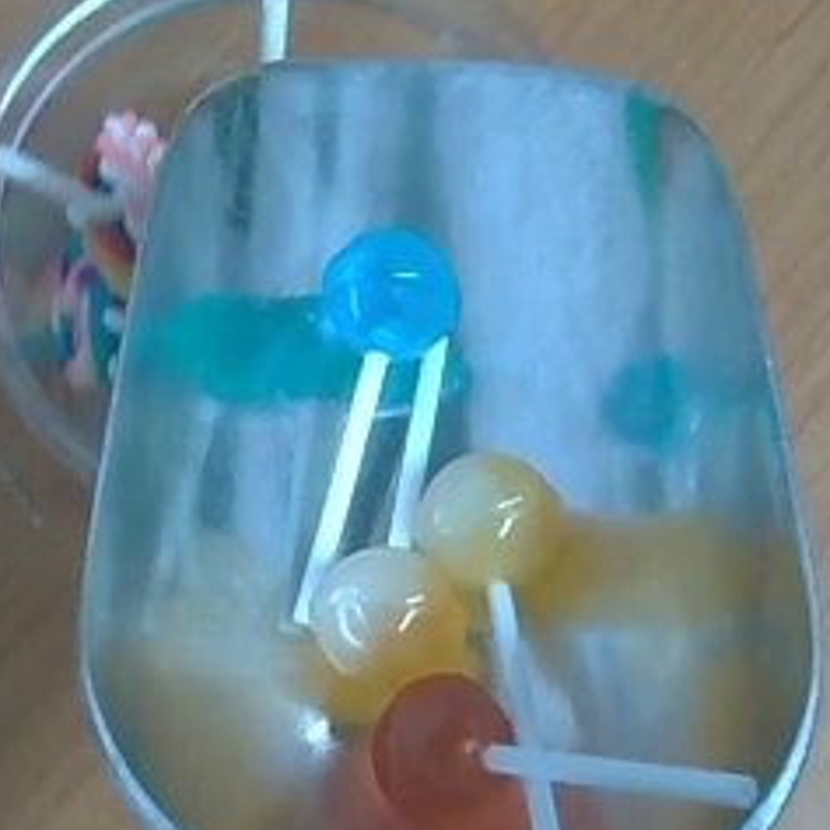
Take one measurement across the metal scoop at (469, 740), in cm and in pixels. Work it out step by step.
True size: about 5.3 cm
Edge pixels: (103, 740), (807, 740)
Size in pixels = 807 - 103 = 704 px
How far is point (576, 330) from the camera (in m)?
0.131
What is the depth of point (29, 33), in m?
0.241
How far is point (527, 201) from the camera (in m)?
0.136
